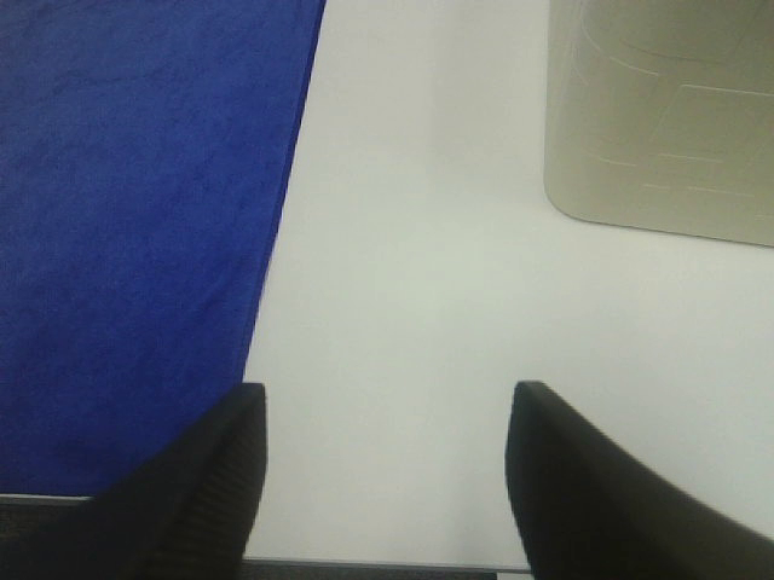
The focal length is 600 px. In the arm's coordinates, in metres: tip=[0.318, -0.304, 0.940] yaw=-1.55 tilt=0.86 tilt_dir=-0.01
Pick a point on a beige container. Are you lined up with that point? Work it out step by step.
Beige container: at (659, 126)
Spot straight below the gripper: (364, 529)
Error right in the picture ~ 0.158 m
Error up in the picture ~ 0.197 m
Picture right, in the arm's axes = (cos(yaw), sin(yaw)) = (cos(-1.55), sin(-1.55)) = (0.021, -1.000)
Picture up, in the arm's axes = (-sin(yaw), cos(yaw)) = (1.000, 0.021)
Move = error right * picture right + error up * picture up = 0.158 * (0.021, -1.000) + 0.197 * (1.000, 0.021) = (0.200, -0.154) m
Target = tip + move = (0.318, -0.304) + (0.200, -0.154) = (0.518, -0.458) m
Length of the move = sqrt(0.200**2 + (-0.154)**2) = 0.252 m
Lined up (within 0.02 m)? 0.252 >= 0.02, so no
